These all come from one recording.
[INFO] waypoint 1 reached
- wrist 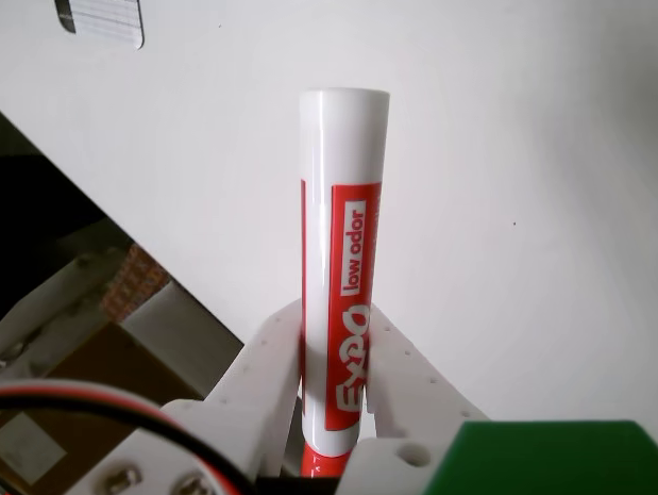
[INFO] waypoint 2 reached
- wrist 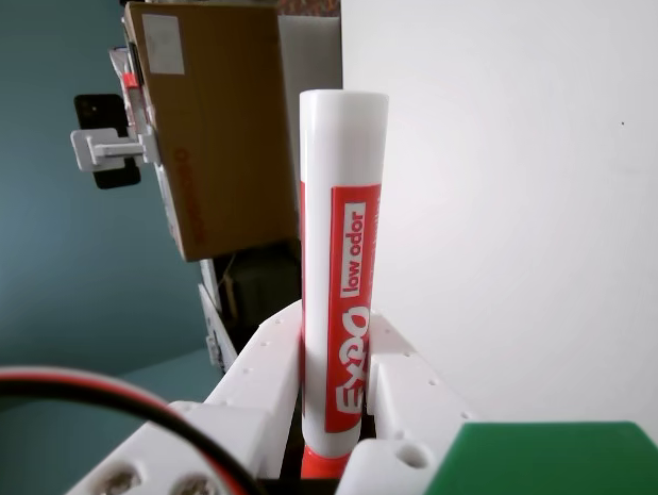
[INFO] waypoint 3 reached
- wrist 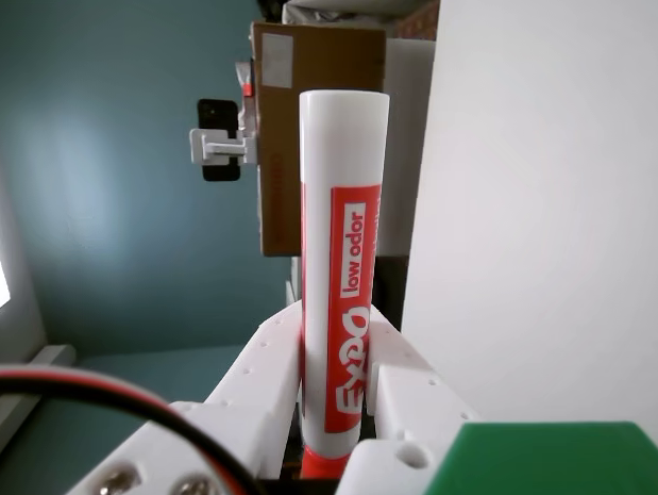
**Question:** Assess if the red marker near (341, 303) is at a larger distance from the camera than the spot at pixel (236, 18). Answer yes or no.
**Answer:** No

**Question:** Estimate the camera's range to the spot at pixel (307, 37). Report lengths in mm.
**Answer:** 720

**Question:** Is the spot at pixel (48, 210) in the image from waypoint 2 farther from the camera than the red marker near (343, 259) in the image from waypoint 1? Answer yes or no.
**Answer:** Yes

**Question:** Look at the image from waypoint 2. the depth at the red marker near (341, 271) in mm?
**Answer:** 97

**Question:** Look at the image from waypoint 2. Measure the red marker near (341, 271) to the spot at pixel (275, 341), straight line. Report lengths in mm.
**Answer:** 31

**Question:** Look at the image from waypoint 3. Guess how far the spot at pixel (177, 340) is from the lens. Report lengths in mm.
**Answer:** 3649

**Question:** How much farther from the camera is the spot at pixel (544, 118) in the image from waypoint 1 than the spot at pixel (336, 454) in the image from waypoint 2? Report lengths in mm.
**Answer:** 57

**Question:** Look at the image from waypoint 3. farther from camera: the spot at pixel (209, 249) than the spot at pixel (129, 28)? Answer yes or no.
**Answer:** Yes

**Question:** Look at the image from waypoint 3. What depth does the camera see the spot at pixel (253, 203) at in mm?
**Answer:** 3228

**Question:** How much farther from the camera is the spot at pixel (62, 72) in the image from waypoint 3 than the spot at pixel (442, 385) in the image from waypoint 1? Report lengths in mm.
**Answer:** 2642

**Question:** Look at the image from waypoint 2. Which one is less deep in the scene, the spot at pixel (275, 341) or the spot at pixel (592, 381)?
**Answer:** spot at pixel (275, 341)

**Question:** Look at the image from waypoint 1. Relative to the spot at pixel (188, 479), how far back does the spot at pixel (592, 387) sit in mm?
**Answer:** 194

